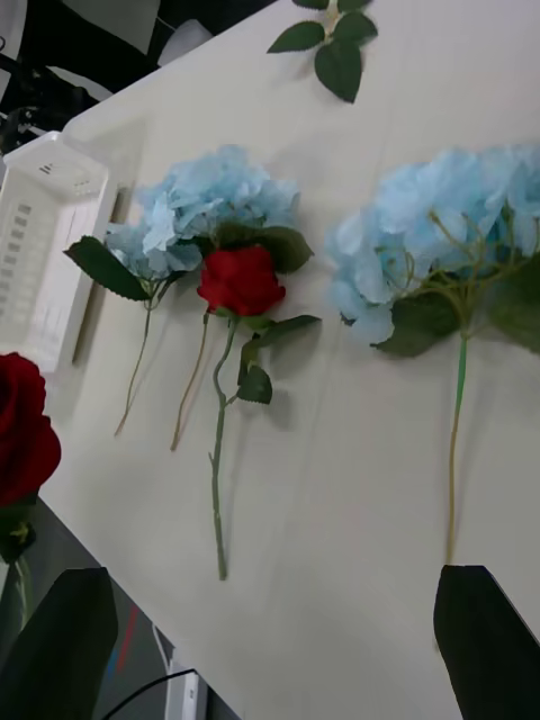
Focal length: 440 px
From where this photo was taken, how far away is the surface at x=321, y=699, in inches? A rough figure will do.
~13 in
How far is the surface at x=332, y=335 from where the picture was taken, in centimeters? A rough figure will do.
~38 cm
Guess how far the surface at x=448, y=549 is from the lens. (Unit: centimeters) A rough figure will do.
~28 cm
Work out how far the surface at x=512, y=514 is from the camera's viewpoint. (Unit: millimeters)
~262 mm
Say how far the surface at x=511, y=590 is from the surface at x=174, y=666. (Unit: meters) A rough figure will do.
~1.50 m
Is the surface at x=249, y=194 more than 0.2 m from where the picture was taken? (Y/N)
Y
